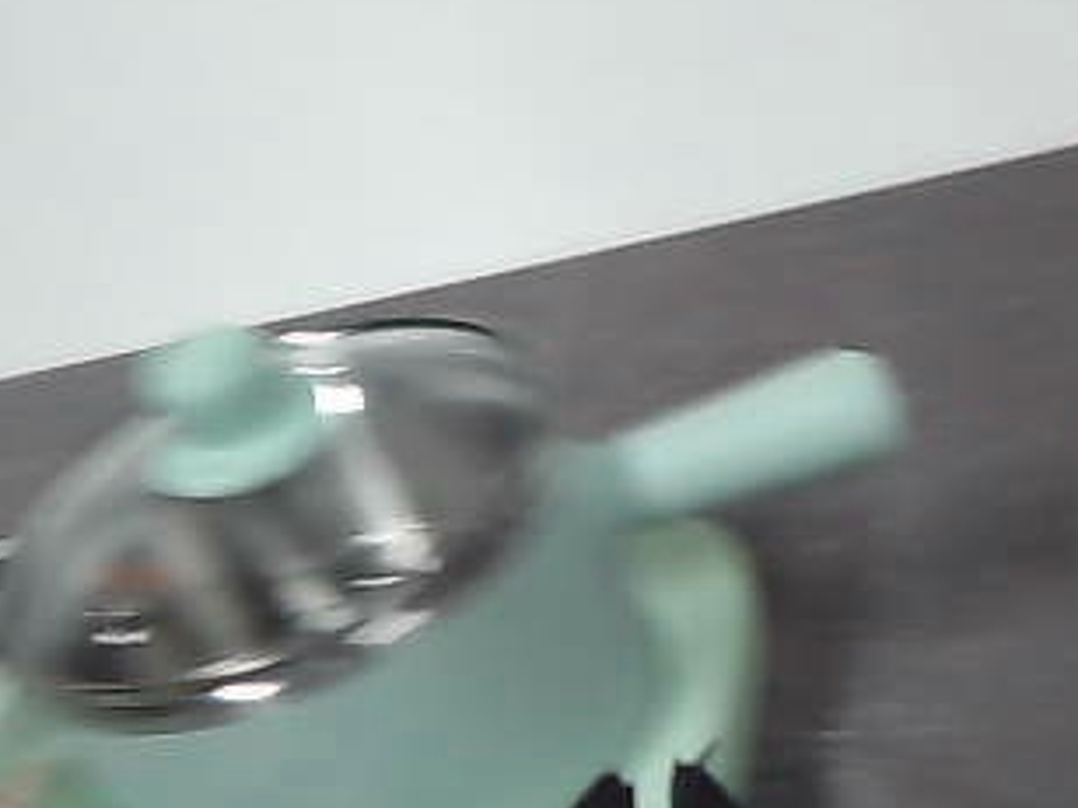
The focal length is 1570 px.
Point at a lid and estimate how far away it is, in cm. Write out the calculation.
Pixel: (309, 487)
Opposite edges: (2, 604), (543, 401)
Size in pixels = sqrt((543 - 2)^2 + (604 - 401)^2) = 578 px
Physical size ≈ 14.7 cm
Distance from the camera = focal length * physical size / size in pixels = 1570 * 14.7 / 578 = 39.9 cm
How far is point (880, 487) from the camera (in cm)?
57.4
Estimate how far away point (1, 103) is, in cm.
82.6
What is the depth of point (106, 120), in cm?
82.3
